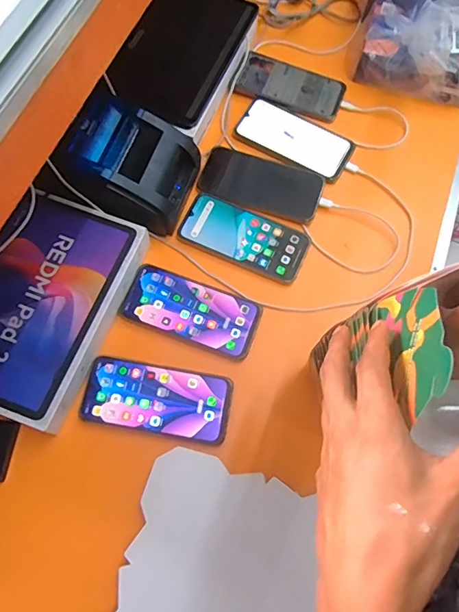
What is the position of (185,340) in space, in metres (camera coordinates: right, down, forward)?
(-0.055, 0.043, 0.549)

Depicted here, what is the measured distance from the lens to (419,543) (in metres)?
0.20

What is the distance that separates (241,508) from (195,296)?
0.842ft

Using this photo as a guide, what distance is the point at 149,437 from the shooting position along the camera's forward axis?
0.51 metres

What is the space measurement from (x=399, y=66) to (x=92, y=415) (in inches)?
26.03

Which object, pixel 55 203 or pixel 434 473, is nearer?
pixel 434 473

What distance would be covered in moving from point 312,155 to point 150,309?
1.081ft

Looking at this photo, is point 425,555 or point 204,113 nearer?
point 425,555

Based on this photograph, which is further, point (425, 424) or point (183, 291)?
point (183, 291)

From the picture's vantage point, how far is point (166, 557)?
1.530ft

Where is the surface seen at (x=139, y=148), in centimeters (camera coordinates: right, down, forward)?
(-11.3, -19.9, 55.5)

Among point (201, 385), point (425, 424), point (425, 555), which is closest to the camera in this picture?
point (425, 555)

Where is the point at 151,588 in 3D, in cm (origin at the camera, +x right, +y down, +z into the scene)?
(-8.0, 29.0, 45.2)

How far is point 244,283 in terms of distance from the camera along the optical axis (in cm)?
58.3

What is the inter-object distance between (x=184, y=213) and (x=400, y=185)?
0.32m

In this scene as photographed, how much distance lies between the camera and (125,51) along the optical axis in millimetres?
649

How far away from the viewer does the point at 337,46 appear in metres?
0.72

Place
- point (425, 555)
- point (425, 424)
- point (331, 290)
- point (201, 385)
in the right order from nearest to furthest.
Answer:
point (425, 555) → point (425, 424) → point (201, 385) → point (331, 290)

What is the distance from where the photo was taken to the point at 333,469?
0.764 ft

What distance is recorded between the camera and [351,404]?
24.9 centimetres

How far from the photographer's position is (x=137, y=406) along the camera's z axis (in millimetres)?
517

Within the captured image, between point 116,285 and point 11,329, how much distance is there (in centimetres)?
12.9

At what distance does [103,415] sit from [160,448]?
0.08m
